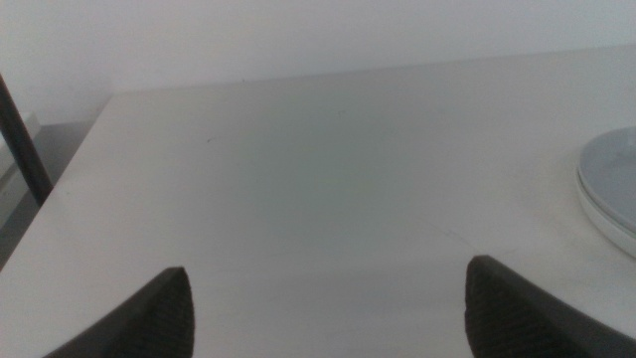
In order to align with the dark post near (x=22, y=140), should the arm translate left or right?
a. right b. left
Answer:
b
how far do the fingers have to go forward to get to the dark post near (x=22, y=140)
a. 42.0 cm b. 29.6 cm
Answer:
b
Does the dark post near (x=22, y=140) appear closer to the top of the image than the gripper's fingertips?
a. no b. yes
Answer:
b
